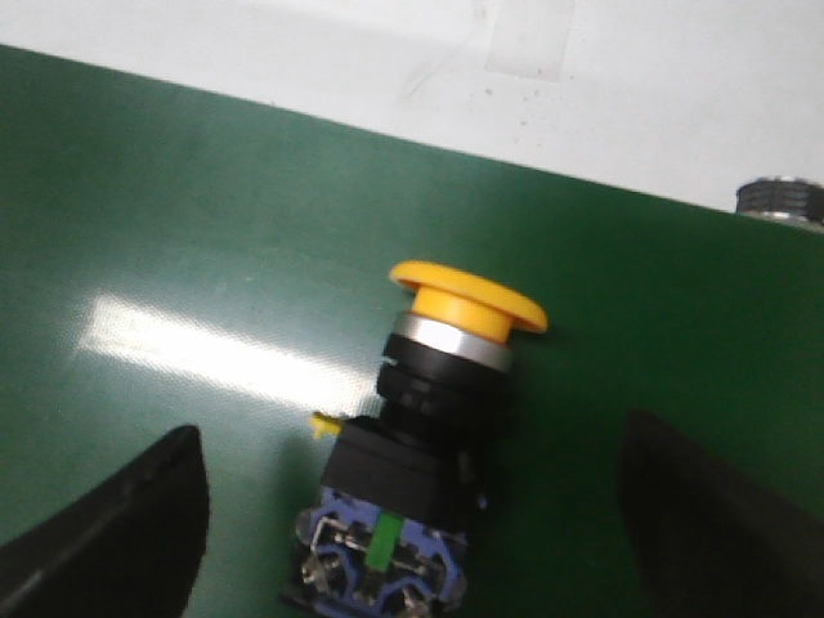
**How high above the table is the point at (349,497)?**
about 2.6 cm

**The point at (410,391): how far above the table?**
about 2.9 cm

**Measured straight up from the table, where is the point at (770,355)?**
about 0.0 cm

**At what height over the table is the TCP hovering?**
about 3.8 cm

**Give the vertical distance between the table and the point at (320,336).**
about 0.0 cm

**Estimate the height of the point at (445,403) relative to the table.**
about 2.9 cm

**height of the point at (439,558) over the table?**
about 2.8 cm

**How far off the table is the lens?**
about 15.9 cm

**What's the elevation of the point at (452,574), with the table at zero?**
about 2.8 cm

